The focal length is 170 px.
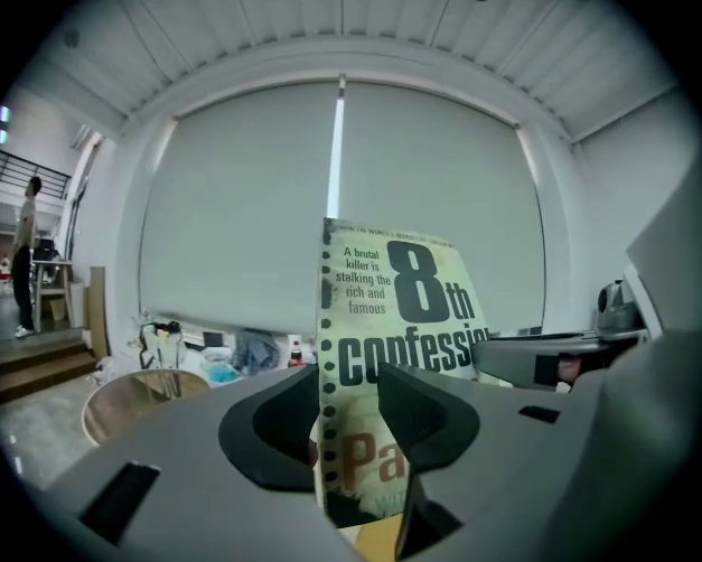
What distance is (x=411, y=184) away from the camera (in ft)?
3.02

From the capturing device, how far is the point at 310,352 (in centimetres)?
86.0

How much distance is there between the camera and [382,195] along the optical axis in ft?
3.00

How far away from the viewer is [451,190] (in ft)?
3.07

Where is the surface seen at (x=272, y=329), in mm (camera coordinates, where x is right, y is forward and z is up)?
(-437, 876, -274)

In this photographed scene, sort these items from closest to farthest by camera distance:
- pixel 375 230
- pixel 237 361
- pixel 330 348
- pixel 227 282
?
1. pixel 330 348
2. pixel 375 230
3. pixel 237 361
4. pixel 227 282

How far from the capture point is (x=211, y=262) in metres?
0.89

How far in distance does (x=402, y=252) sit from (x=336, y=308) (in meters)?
0.08

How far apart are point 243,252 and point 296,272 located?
1.158ft

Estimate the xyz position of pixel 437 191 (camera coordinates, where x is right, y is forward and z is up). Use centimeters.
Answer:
(54.2, 93.0, 55.8)

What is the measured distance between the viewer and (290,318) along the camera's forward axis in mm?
881

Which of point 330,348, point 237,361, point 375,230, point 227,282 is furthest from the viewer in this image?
point 227,282

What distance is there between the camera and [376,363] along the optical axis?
10.8 centimetres

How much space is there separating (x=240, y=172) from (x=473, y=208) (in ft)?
5.11

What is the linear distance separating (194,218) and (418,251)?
4.677 ft

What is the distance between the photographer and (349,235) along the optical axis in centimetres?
14.1

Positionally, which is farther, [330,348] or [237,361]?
[237,361]

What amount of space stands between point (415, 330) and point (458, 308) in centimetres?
5.0

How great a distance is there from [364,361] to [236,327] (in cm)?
106.6

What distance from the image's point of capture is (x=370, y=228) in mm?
148

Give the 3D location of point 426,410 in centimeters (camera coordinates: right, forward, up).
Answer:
(3.2, 5.8, -5.5)

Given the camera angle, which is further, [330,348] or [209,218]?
[209,218]

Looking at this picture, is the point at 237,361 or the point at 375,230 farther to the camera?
the point at 237,361
